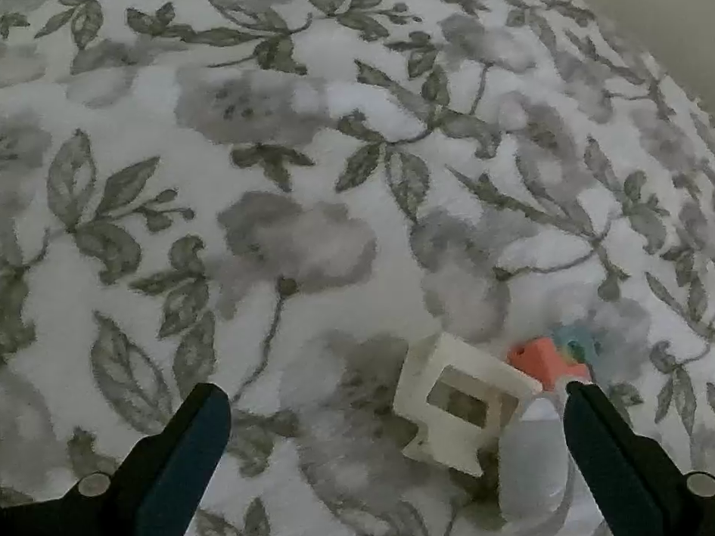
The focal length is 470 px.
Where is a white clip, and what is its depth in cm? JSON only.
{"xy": [440, 360], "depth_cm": 17.2}
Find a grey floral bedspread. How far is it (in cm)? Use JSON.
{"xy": [159, 111], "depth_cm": 19.4}
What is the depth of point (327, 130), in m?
0.215
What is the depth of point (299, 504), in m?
0.165
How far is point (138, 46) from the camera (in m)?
0.206
